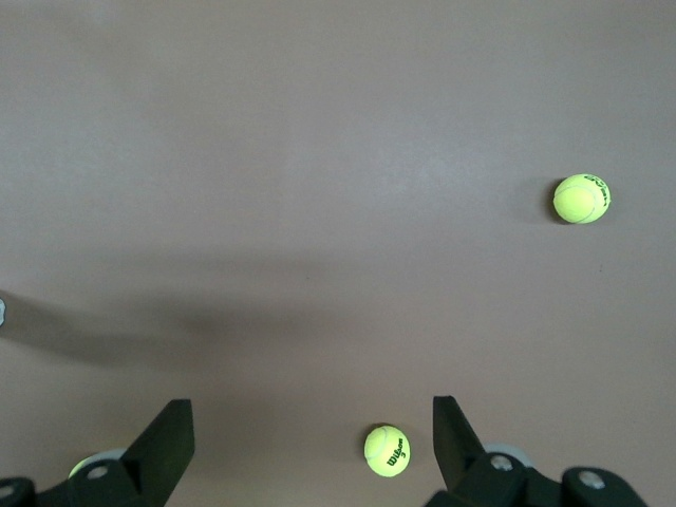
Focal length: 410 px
49 inches — is the point at (504, 287) closer than that to the camera? (Y/N)
Y.
Range to the point at (126, 472)? Measure in inches. Just the number.
4.2
please estimate depth for the point at (435, 363)
Measure in inches. Just the number.
24.6
Compute the norm of the vector from the point at (435, 363) to the point at (268, 476). Measure in inches. Just the number.
12.9
Report the depth value at the point at (203, 218). Measure in inches. Just the number.
24.0
dist the point at (504, 287) to the point at (203, 218)? Measure in inches. Just the number.
18.1
Guess how far the point at (268, 476) is from the lens. Measure in inches. Just the number.
25.9
